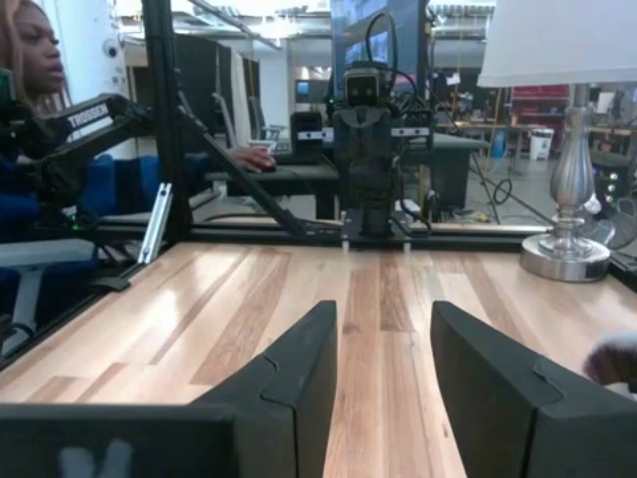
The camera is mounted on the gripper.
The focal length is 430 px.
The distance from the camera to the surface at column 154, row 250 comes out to 714 mm.
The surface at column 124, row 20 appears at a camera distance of 3736 mm.
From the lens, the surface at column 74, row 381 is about 402 mm away.
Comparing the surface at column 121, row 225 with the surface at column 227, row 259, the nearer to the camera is the surface at column 227, row 259.
